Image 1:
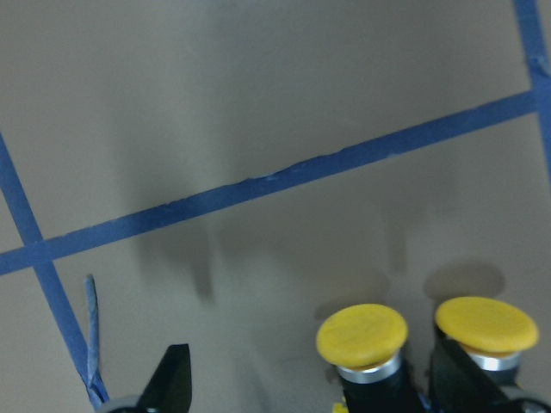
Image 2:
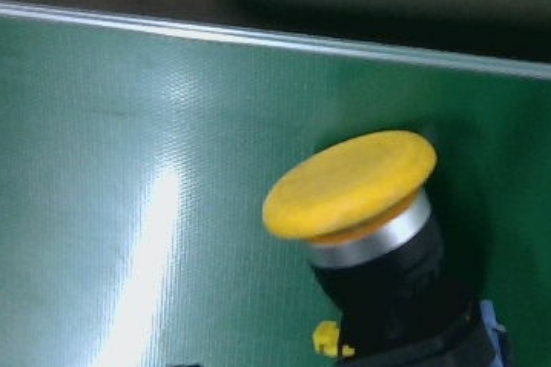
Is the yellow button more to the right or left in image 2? Right.
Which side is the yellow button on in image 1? Right.
